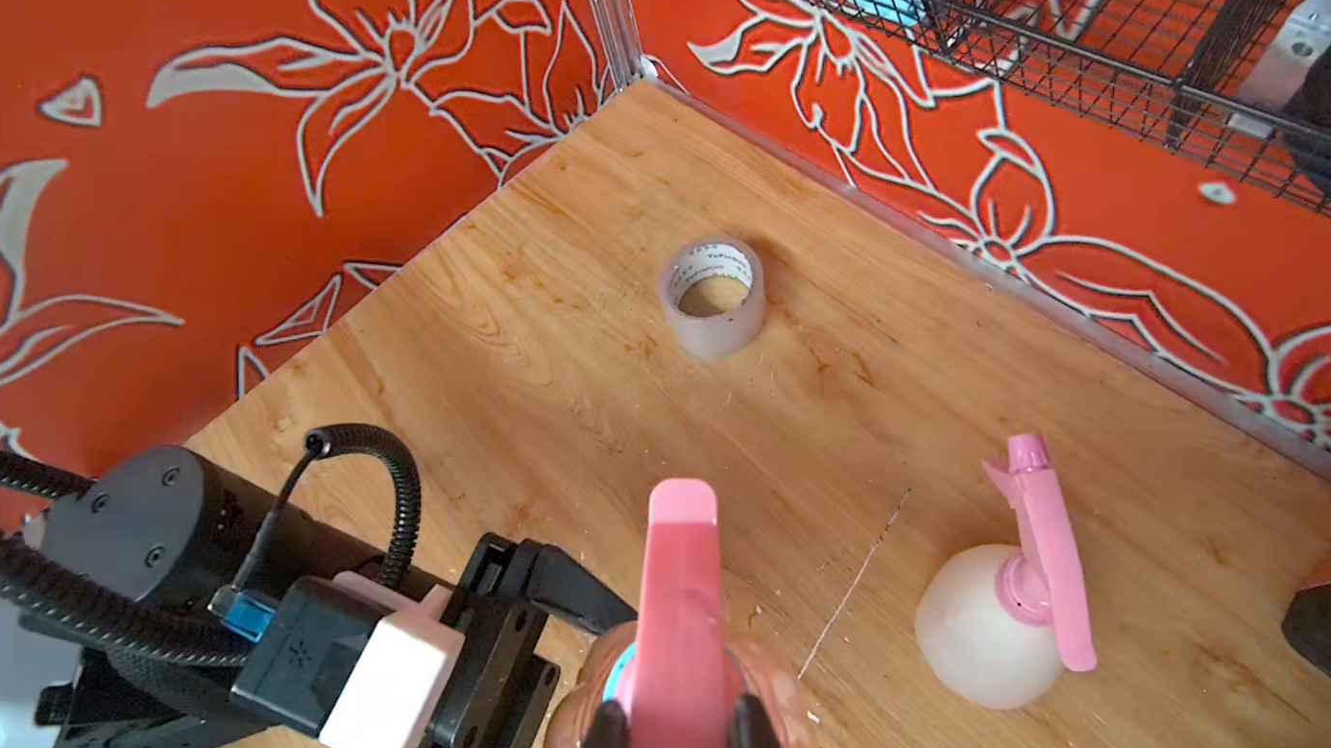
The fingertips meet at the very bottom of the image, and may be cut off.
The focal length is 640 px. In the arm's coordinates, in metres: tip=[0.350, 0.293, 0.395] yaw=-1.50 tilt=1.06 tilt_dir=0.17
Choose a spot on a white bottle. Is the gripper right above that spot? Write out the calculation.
White bottle: at (986, 641)
Where the gripper would land: (685, 734)
Offset right in the image ≈ 0.112 m
Offset up in the image ≈ 0.065 m
Image right, in the arm's axes = (cos(yaw), sin(yaw)) = (cos(-1.50), sin(-1.50)) = (0.071, -0.997)
Image up, in the arm's axes = (-sin(yaw), cos(yaw)) = (0.997, 0.071)
Move = offset right × image right + offset up × image up = 0.112 × (0.071, -0.997) + 0.065 × (0.997, 0.071) = (0.073, -0.107) m
Target = tip + move = (0.350, 0.293) + (0.073, -0.107) = (0.423, 0.186) m
Length of the move = √(0.073² + (-0.107)²) = 0.130 m
Lined up (within 0.02 m)? 0.130 ≥ 0.02, so no
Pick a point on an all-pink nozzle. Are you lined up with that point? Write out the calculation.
All-pink nozzle: at (1040, 543)
Where the gripper would land: (685, 734)
Offset right in the image ≈ 0.121 m
Offset up in the image ≈ 0.084 m
Image right, in the arm's axes = (cos(yaw), sin(yaw)) = (cos(-1.50), sin(-1.50)) = (0.071, -0.997)
Image up, in the arm's axes = (-sin(yaw), cos(yaw)) = (0.997, 0.071)
Move = offset right × image right + offset up × image up = 0.121 × (0.071, -0.997) + 0.084 × (0.997, 0.071) = (0.092, -0.115) m
Target = tip + move = (0.350, 0.293) + (0.092, -0.115) = (0.442, 0.178) m
Length of the move = √(0.092² + (-0.115)²) = 0.147 m
Lined up (within 0.02 m)? 0.147 ≥ 0.02, so no
